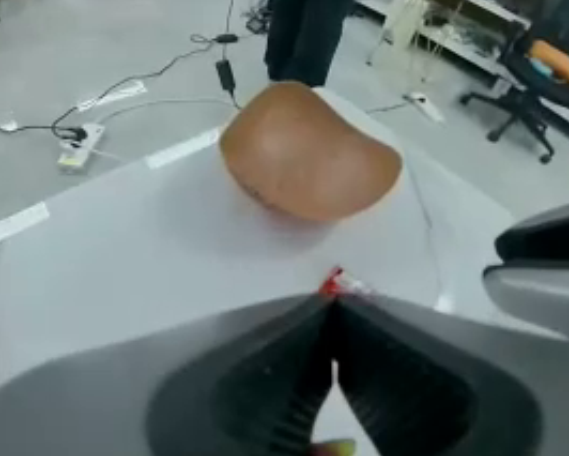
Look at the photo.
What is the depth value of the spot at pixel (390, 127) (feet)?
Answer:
4.6 ft
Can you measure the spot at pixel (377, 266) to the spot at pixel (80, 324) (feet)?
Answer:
1.1 ft
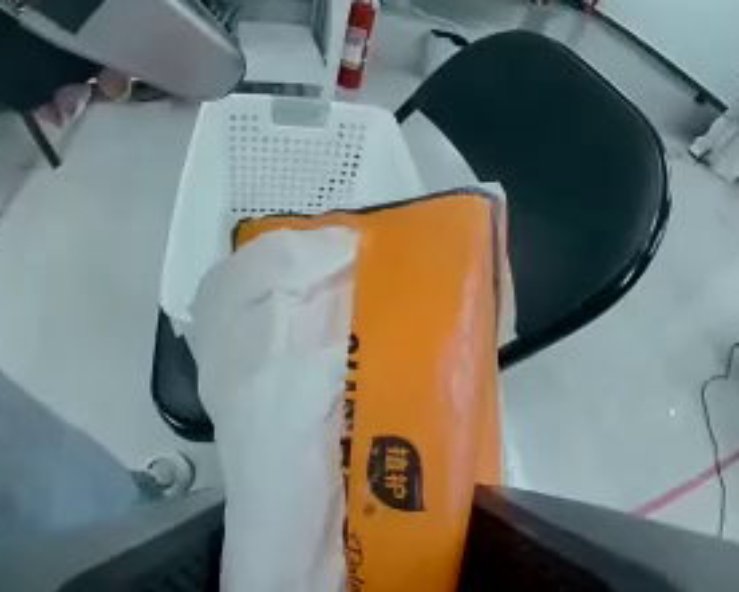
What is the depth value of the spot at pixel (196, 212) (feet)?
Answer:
1.4 ft
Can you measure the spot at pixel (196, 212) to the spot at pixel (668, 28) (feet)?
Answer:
16.8 ft
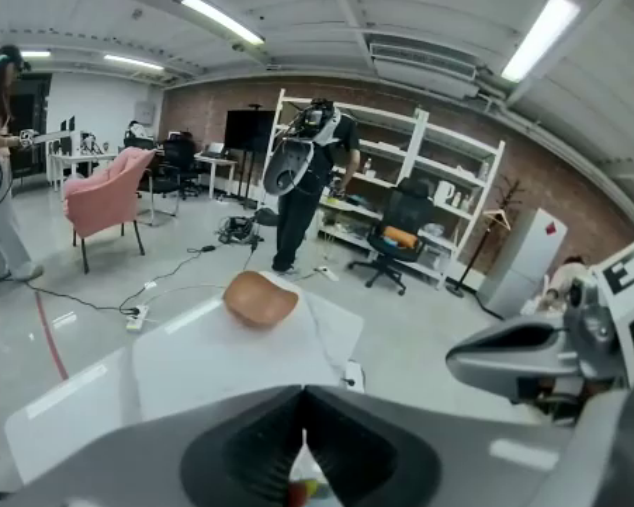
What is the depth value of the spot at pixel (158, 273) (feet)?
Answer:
4.4 ft
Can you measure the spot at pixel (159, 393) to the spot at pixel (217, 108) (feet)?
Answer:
17.7 ft
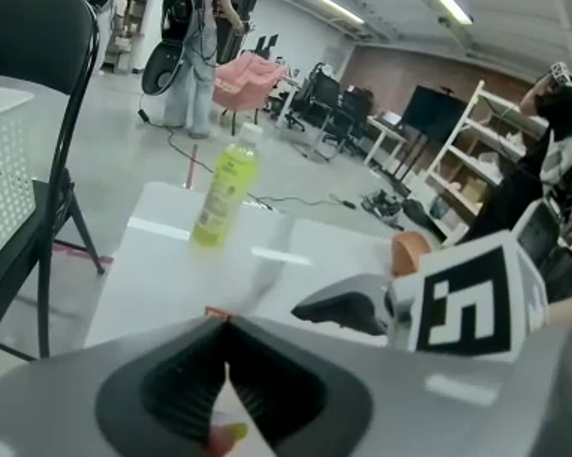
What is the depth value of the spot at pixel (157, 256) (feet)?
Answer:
1.0 ft
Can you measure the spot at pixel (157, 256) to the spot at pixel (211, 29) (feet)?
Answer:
6.0 ft
